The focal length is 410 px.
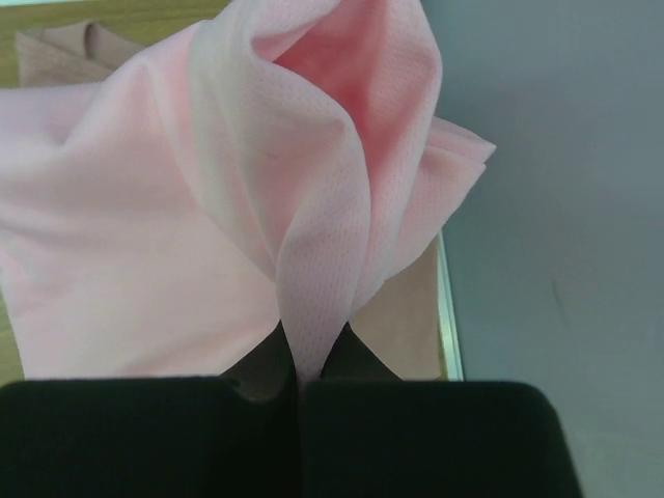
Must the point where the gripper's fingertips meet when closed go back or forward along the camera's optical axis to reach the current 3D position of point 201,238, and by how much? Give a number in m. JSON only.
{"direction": "forward", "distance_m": 0.070}

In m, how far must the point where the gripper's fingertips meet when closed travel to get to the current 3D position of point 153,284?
0.117

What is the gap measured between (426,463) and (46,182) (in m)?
0.218

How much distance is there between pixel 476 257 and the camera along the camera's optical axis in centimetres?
30.9

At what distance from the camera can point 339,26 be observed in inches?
4.40

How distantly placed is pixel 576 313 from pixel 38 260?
0.292 m

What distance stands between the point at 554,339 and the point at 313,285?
0.212 m

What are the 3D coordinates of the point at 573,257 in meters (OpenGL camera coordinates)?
(0.132, -0.004, -0.224)

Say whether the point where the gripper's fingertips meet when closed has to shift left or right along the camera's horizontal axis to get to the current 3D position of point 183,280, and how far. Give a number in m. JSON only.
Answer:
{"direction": "left", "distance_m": 0.077}

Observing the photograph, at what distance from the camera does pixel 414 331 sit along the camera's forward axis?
0.285 meters

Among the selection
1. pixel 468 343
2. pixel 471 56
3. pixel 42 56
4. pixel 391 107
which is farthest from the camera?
pixel 468 343

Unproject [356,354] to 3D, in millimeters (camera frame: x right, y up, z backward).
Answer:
(5, -23, -91)

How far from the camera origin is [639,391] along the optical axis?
0.658 ft

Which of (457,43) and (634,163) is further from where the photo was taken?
(457,43)

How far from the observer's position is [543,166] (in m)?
0.232

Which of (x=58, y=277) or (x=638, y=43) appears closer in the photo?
(x=638, y=43)

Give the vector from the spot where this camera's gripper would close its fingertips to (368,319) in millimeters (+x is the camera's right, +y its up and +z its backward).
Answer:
(29, -26, -125)

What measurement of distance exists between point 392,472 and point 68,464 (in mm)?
24

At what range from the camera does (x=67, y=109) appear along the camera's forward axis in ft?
0.651

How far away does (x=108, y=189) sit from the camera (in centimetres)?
19.9

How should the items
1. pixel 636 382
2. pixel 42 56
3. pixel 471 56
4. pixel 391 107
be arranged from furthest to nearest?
pixel 471 56 > pixel 42 56 > pixel 636 382 > pixel 391 107

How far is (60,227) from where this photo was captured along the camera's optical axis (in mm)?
204

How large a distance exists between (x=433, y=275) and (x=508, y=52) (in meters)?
0.146

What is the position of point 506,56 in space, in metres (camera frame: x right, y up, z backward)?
(0.103, 0.117, -0.243)

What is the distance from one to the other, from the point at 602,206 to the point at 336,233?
0.559 feet

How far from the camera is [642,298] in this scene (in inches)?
7.47
